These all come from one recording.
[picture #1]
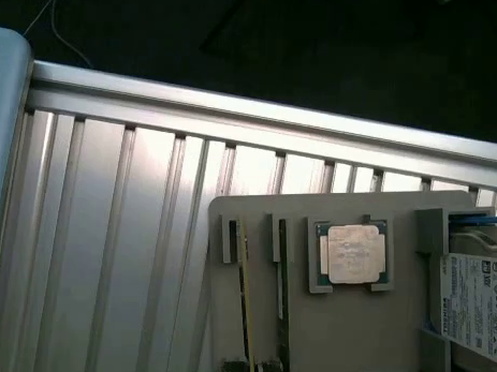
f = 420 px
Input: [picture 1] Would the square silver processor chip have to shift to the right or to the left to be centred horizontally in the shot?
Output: Left.
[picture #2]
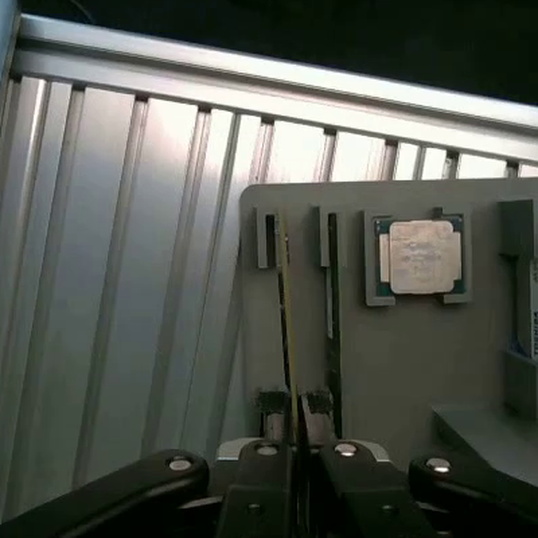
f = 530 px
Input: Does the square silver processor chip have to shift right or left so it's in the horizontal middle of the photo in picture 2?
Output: Left.
